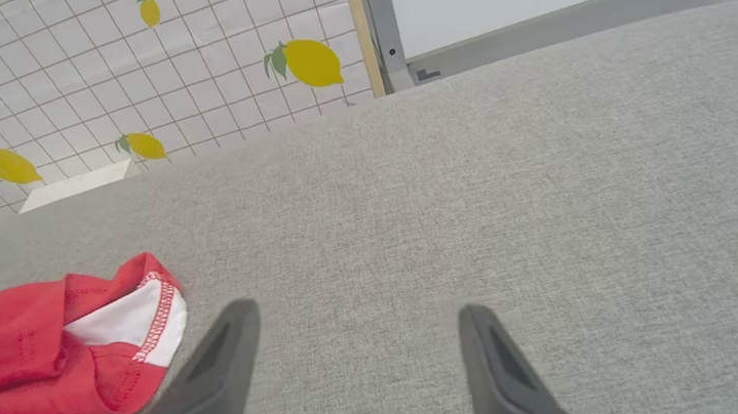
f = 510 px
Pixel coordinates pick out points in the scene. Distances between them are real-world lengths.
Give me the direct distance from pixel column 237, row 168 to pixel column 142, row 72. Answer in a sentence. The direct distance between pixel column 237, row 168 and pixel column 142, row 72 works out to 0.588 m.
Estimate the camera's range to pixel column 142, row 72. Answer in a sentence. Along the camera's viewing axis, pixel column 142, row 72 is 0.834 m out.
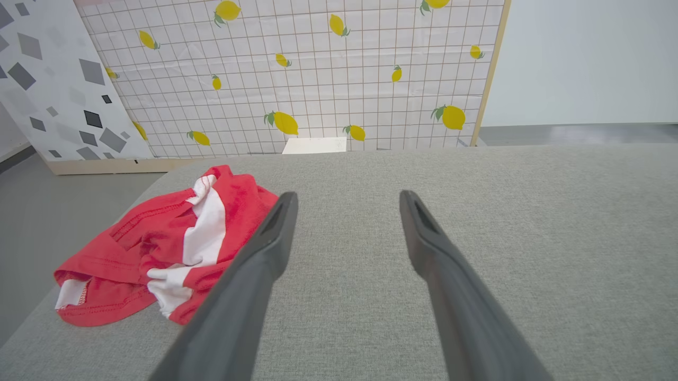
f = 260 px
Give me the direct distance from pixel column 95, row 223 to pixel column 107, row 54. Answer in a sentence. The direct distance between pixel column 95, row 223 and pixel column 107, row 54 works out to 0.594 m.
Estimate the camera's range to pixel column 147, row 240. Answer in a sentence. Along the camera's viewing axis, pixel column 147, row 240 is 0.222 m out.
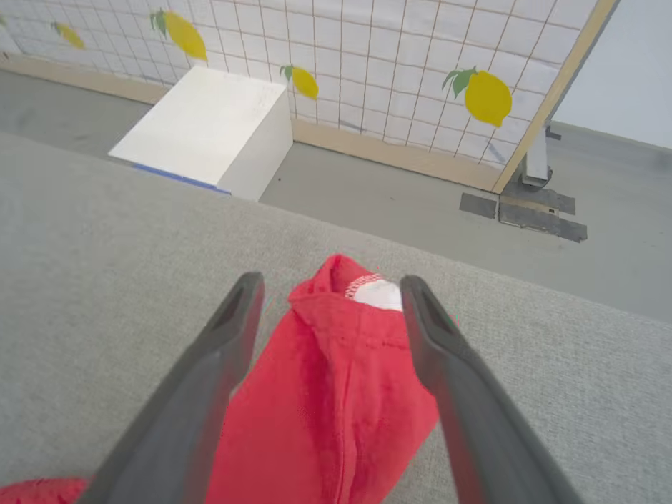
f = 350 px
Give me the direct distance from pixel column 222, row 151 to pixel column 362, row 191. Answer in a sentence. The direct distance between pixel column 222, row 151 and pixel column 362, row 191 works out to 0.309 m.
Estimate the camera's range to pixel column 449, row 19. Answer in a sentence. Along the camera's viewing axis, pixel column 449, row 19 is 0.523 m out.
